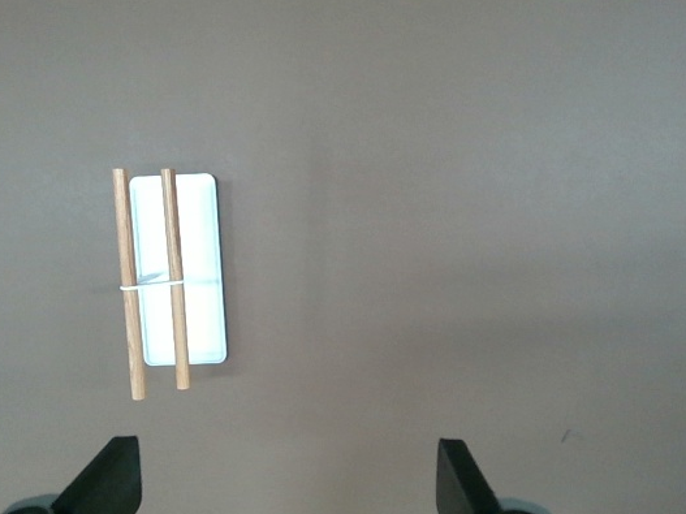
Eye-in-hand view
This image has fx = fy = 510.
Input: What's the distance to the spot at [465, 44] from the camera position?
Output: about 0.638 m
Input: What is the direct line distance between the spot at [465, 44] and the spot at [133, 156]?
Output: about 0.435 m
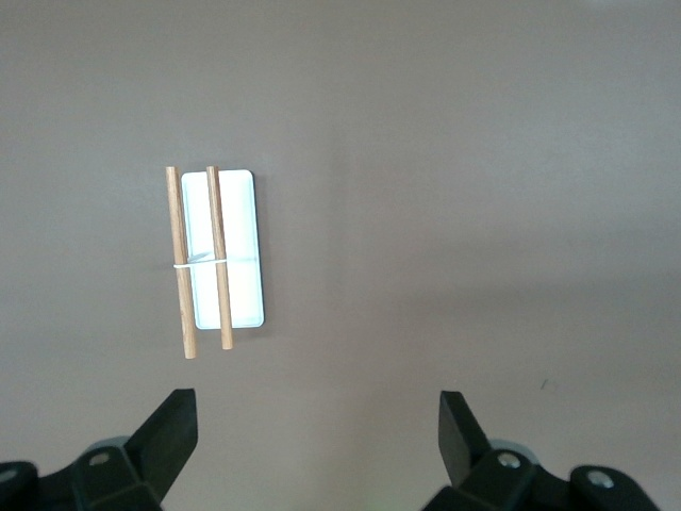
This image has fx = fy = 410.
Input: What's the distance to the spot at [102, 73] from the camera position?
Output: about 0.604 m
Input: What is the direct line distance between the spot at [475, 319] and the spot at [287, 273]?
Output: about 0.306 m
